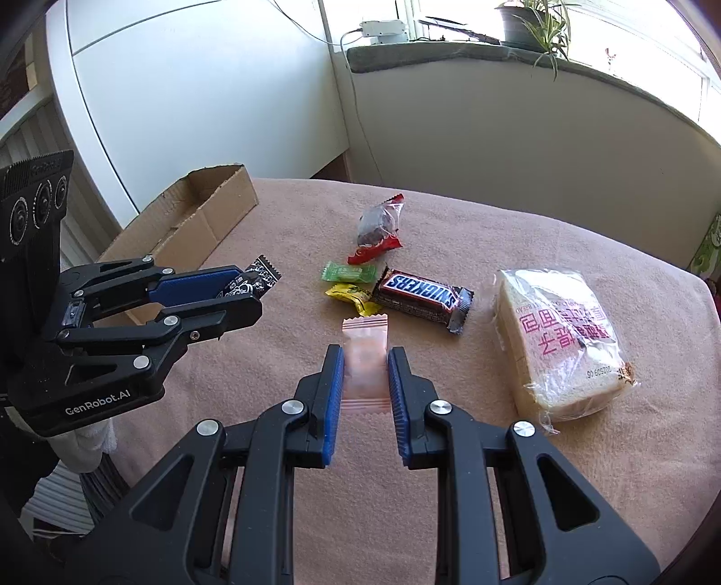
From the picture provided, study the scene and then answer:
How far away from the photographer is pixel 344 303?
0.230 m

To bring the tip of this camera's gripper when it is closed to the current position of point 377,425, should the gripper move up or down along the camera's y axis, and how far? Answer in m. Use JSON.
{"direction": "down", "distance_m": 0.052}

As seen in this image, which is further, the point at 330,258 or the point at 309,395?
the point at 330,258

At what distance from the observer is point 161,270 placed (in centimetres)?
13.4

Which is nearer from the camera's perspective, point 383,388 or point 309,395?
point 309,395

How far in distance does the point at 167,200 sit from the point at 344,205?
315 mm

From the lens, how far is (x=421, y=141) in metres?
0.642

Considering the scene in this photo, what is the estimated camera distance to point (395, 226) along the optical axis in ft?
0.818

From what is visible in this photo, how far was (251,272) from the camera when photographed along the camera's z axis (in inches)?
5.99

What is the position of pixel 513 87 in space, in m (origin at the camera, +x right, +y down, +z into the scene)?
(0.329, -0.433, 0.428)

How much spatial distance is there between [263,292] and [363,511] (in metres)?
0.140

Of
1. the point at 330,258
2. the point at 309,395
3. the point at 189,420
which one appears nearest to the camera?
the point at 309,395

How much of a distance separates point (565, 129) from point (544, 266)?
0.486m

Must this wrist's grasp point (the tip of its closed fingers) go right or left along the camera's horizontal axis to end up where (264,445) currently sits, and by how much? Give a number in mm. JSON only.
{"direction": "left", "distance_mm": 27}

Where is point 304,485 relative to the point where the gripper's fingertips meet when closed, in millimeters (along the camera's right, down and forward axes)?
(-37, 87, 6)

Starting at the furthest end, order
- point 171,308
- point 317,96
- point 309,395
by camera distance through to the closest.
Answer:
1. point 317,96
2. point 171,308
3. point 309,395

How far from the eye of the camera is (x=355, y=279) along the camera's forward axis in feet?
0.781

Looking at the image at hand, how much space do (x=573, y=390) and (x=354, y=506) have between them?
0.140 metres

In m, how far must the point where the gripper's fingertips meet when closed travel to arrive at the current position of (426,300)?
0.083

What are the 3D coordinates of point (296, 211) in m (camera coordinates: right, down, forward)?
(-0.084, -0.093, 0.337)

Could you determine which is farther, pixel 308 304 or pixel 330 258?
pixel 330 258

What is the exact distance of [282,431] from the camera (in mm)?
67

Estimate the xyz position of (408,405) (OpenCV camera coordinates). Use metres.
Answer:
(0.014, 0.037, 0.079)

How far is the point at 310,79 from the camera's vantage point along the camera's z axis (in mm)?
553

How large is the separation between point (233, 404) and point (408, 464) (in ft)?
0.530

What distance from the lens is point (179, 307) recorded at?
0.364 feet
